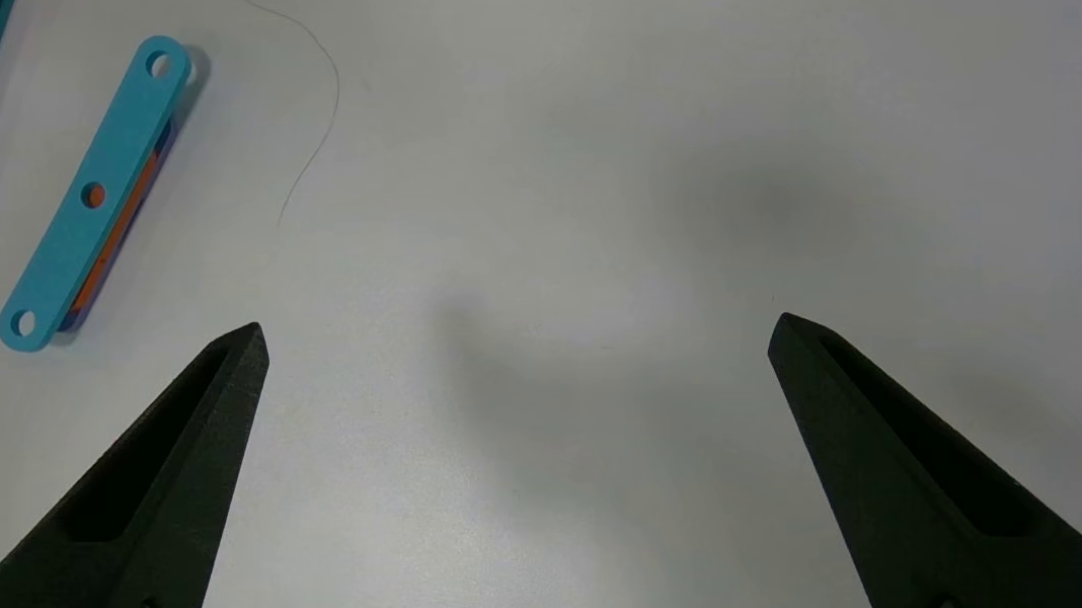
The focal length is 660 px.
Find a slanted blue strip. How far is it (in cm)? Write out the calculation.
Pixel: (141, 109)
Endpoints: (16, 348), (176, 42)
Size in the image = sqrt((176 - 16)**2 + (348 - 42)**2) = 345 px
Real size ~ 11.7 cm
Distance from the camera = focal length * real size / size in the image = 660 * 11.7 / 345 = 22.4 cm
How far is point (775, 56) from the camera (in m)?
0.205
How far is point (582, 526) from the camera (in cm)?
20.3
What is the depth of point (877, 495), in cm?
9.0
